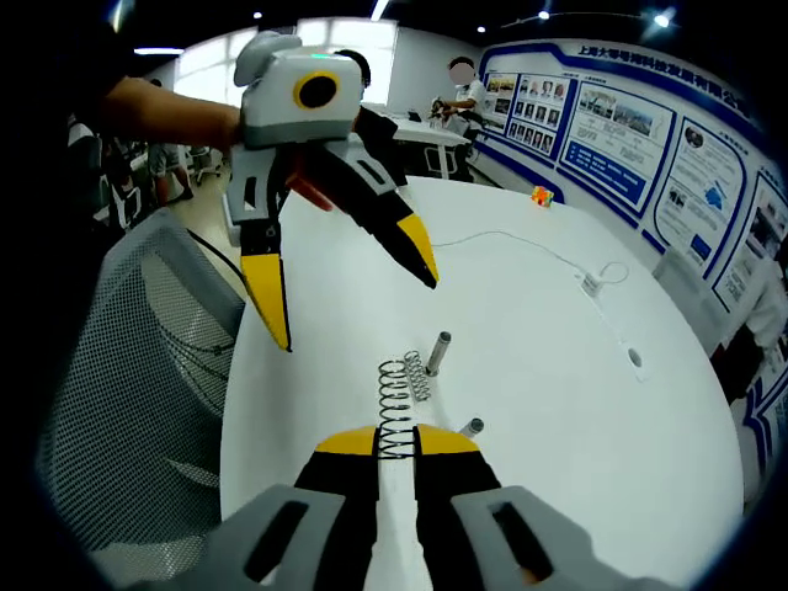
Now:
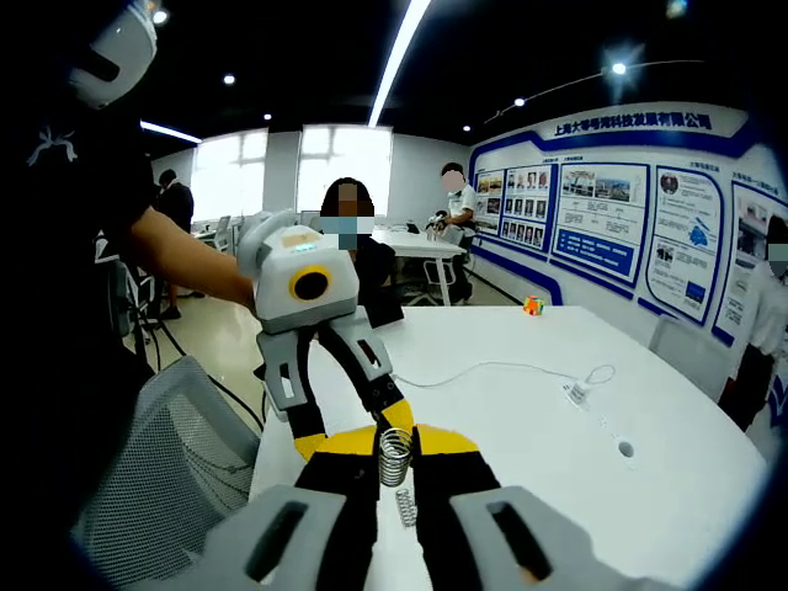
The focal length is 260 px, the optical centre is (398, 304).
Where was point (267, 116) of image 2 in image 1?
[257, 14]
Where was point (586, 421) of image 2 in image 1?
[597, 314]
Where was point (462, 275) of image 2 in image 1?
[464, 166]
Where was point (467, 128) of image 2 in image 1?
[481, 29]
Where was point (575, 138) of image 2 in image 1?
[600, 62]
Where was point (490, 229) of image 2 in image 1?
[497, 128]
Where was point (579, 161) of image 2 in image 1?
[601, 84]
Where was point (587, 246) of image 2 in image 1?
[598, 164]
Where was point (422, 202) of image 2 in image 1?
[427, 94]
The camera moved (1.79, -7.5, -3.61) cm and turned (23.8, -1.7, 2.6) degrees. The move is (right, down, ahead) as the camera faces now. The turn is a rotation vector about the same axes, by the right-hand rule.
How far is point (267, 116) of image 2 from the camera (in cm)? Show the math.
Match in image 1: (257, 14)
Lens distortion: too large to triangulate
Estimated depth ≈ 325.3 cm
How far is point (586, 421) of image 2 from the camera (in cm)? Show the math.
Match in image 1: (597, 314)
Lens distortion: too large to triangulate
Estimated depth ≈ 36.2 cm
